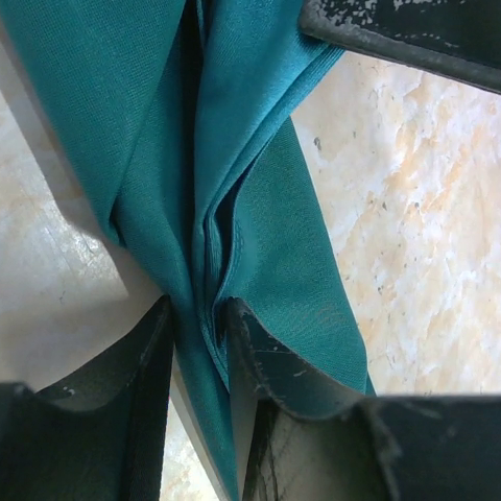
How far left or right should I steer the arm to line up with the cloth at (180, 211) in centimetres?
left by 0.6
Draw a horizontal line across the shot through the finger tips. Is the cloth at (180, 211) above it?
yes
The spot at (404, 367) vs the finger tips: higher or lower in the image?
lower
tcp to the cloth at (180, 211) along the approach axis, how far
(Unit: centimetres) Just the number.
1.5
